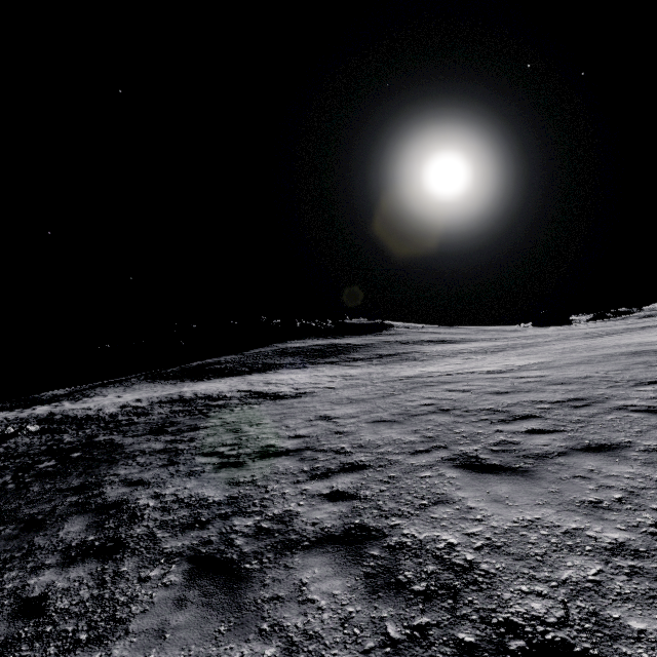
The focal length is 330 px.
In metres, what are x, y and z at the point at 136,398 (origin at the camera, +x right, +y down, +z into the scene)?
(-14.98, 5.47, 25.56)

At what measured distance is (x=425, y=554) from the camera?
352 centimetres

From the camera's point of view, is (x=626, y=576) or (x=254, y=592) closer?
(x=626, y=576)

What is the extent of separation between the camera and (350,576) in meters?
3.46

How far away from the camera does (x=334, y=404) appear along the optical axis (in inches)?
519

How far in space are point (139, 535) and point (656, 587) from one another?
6.51m

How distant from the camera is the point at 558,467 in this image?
479 centimetres

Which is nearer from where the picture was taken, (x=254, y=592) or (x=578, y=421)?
(x=254, y=592)

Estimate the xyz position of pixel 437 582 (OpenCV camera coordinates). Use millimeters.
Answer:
(1041, 2420, 3129)

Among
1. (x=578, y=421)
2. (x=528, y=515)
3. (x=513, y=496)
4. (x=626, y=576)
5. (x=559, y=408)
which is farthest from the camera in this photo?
(x=559, y=408)

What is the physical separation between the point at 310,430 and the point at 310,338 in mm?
60754

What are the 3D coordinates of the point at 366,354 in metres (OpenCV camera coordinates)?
(4.87, 3.31, 41.59)

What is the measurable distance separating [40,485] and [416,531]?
1163 cm

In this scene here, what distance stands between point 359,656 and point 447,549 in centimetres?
140

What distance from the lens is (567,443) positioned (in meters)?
5.54

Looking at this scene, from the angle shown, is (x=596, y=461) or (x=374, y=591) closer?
(x=374, y=591)

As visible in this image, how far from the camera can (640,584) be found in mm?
2656

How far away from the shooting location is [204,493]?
21.6ft

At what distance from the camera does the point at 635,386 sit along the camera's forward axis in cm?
833

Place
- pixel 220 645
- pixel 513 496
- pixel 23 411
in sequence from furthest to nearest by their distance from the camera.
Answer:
1. pixel 23 411
2. pixel 513 496
3. pixel 220 645

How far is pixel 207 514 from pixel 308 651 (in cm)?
344

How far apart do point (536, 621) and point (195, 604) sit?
3.30 metres

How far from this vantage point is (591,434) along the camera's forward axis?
18.8 feet
